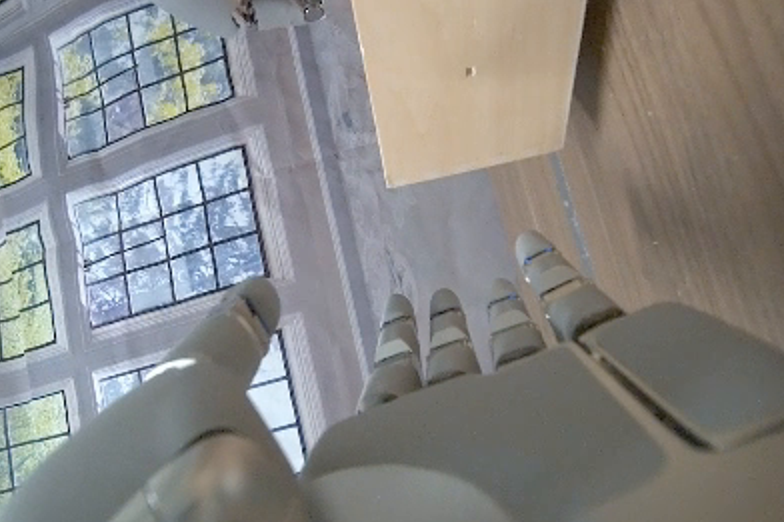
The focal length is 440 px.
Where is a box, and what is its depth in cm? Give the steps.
Pixel: (479, 27)
Opposite edges: (359, 42), (581, 42)
Apparent size = 581 - 359 = 222 px
True size ≈ 9.0 cm
Depth = focal length · true size / apparent size = 440 · 9.0 / 222 = 17.8 cm
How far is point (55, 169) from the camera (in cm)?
64.9
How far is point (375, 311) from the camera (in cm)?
55.7
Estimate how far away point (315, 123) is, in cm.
58.7
